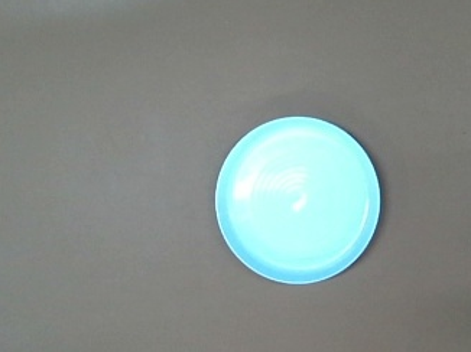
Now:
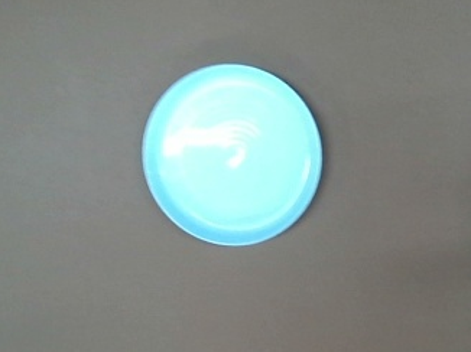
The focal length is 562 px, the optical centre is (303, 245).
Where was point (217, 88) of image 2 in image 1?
[285, 138]
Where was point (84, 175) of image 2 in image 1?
[160, 215]
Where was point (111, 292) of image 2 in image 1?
[179, 324]
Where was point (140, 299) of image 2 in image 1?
[205, 332]
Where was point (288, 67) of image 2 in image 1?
[350, 119]
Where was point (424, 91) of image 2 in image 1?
out of view
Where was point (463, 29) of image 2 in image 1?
out of view
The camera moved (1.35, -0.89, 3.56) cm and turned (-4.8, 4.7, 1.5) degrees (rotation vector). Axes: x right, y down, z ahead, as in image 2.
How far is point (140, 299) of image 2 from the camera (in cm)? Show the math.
In image 1: (205, 332)
Lens distortion: small
With the camera's turn undone = (205, 332) rotated by (4.8, -4.7, -1.5) degrees = (160, 289)
Shift in x = 160 - 140 = 20 px
Pixels from centre = 160 - 303 = -143 px
Depth = (focal length · move right - pixels from centre · move ahead) / shift = (562 · 1.35 - (-143) · 3.56) / 20 = (758.7 - (-509.08)) / 20 = 1267.78 / 20 = 63.4 cm
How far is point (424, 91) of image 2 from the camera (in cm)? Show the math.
In image 1: out of view, so can't triangulate
Estimated depth ≈ 57.0 cm
